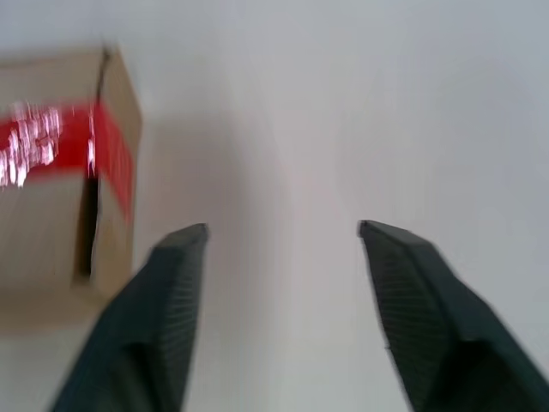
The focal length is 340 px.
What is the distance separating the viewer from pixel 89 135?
0.535ft

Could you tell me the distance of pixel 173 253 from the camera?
0.073 m

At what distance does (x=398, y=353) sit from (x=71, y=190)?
0.470ft

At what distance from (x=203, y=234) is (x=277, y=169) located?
12.9cm

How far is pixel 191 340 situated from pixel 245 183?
0.143m

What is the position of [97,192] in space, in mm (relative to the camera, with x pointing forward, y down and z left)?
(153, -6, 78)

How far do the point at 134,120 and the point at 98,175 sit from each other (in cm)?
6.9

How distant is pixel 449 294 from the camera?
0.063m

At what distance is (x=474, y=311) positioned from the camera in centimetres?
6.1

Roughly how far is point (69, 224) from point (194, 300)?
9.0 centimetres

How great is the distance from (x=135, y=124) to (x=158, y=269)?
16.9cm

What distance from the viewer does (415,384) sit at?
0.228 feet

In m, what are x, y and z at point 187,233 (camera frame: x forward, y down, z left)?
(0.091, 0.007, 0.022)

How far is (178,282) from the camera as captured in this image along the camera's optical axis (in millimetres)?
69

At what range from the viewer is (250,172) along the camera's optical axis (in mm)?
218

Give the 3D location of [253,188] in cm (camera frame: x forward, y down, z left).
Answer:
(21.2, -1.1, 1.0)

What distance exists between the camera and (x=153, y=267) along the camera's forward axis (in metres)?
0.070

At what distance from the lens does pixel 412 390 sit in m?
0.072
